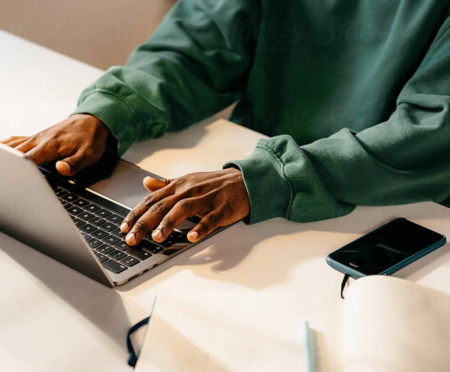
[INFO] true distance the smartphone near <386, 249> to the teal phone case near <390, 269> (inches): 1.9
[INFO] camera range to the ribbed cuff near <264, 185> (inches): 44.1
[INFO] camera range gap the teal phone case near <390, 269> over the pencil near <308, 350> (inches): 5.4
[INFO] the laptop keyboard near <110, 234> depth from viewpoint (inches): 41.3
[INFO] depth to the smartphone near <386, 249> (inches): 41.5
